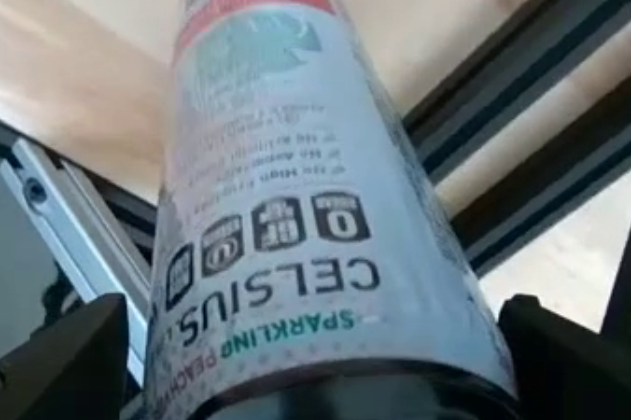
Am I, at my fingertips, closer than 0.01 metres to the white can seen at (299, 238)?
no
